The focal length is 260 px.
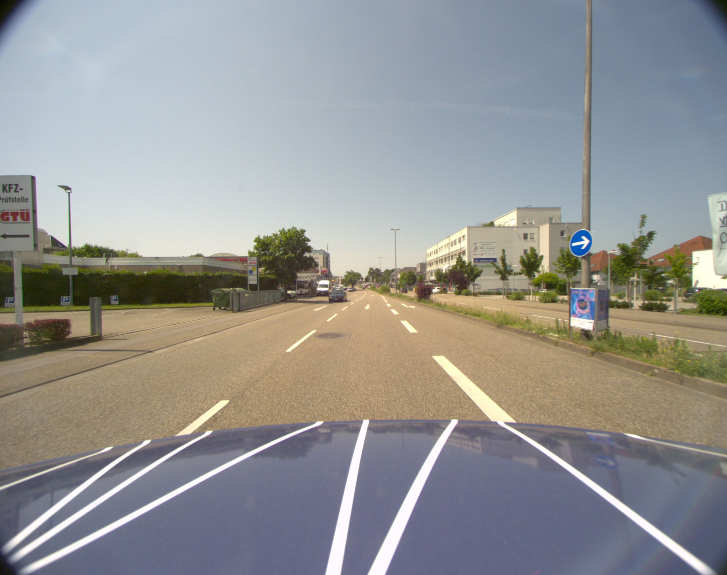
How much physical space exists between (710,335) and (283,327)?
51.7 feet

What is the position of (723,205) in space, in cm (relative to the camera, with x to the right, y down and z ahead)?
(1720, -390, 1232)

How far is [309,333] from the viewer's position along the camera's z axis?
31.6ft

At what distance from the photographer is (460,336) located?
8243 millimetres

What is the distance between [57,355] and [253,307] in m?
12.6

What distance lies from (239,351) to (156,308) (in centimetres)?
1710

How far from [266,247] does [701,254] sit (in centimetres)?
6075

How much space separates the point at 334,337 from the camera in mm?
8812

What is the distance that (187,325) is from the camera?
1171cm

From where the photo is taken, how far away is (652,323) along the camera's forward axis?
1165 centimetres

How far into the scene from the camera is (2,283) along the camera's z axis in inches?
722

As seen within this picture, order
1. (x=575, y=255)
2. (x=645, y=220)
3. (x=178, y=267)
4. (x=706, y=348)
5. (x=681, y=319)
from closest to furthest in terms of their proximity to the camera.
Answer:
(x=575, y=255)
(x=706, y=348)
(x=681, y=319)
(x=645, y=220)
(x=178, y=267)

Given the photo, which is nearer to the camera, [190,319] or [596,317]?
[596,317]

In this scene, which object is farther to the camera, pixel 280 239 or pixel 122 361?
pixel 280 239

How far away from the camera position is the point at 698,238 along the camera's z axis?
183ft

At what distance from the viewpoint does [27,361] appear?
614 cm

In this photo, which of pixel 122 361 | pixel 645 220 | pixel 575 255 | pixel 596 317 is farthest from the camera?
pixel 645 220

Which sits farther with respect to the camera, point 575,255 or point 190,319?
point 190,319

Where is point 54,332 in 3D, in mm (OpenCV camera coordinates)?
(-8063, 1167, 6922)

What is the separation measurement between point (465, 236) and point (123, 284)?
56.4 m

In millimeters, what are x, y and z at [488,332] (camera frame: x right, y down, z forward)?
(4219, 1515, 8737)

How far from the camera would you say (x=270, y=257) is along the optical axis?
26.9 metres

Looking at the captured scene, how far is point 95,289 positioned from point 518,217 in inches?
2588
